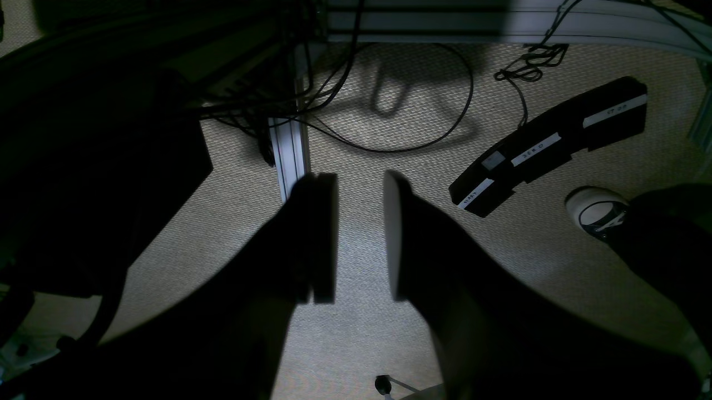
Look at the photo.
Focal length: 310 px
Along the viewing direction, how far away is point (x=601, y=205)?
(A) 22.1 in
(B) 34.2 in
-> (B) 34.2 in
